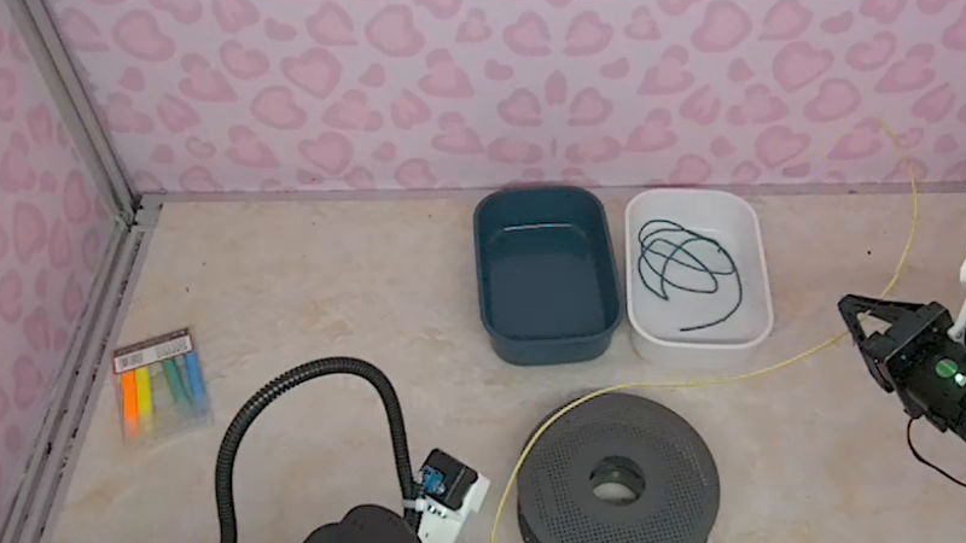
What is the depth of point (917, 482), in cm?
95.9
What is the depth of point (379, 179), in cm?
125.2
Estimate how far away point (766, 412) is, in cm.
101.6
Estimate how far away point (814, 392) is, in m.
1.037
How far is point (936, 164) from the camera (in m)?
1.240
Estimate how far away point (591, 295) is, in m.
1.113
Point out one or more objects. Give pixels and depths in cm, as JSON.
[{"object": "dark teal plastic tray", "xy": [550, 254], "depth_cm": 117.1}, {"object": "black perforated cable spool", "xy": [629, 527], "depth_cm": 86.0}, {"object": "white plastic tray", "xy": [698, 284], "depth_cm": 112.4}, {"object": "dark green cable", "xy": [734, 263], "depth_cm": 115.2}]
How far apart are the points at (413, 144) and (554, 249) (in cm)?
23.5
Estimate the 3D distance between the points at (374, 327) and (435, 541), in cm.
49.8
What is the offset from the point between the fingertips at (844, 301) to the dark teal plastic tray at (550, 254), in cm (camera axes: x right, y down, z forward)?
-24.5, -4.9, 37.1
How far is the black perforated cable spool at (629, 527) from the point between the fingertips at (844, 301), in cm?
29.1
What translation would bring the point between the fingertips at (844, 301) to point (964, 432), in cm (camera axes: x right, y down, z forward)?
4.1, 9.4, -12.9
